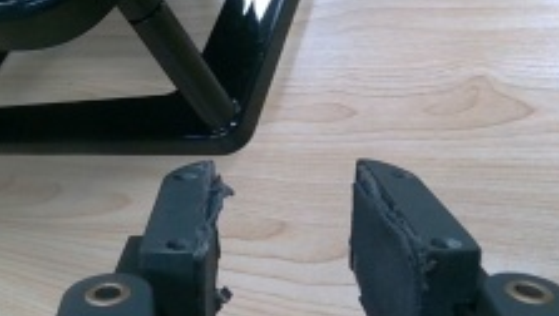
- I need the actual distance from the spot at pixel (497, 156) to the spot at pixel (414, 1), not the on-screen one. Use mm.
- Approx. 97 millimetres
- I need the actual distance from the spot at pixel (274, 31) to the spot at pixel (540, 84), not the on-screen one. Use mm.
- Approx. 123 millimetres
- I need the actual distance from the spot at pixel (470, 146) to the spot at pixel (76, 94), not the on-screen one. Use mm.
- Approx. 229 millimetres
